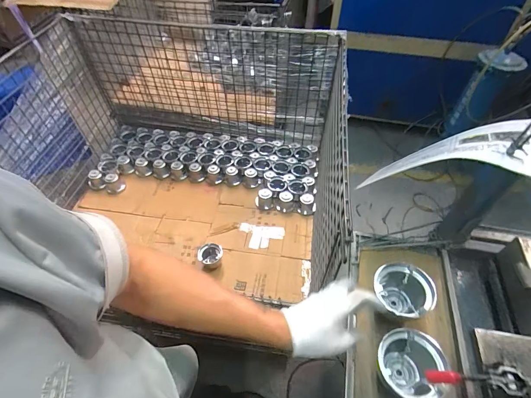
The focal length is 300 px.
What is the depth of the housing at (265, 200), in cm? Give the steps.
Opposite edges: (264, 188), (264, 210)
Actual size ≈ 10.4 cm
Apparent size = 210 − 188 = 22 px
Depth = focal length × actual size / apparent size = 300 × 10.4 / 22 = 141.8 cm
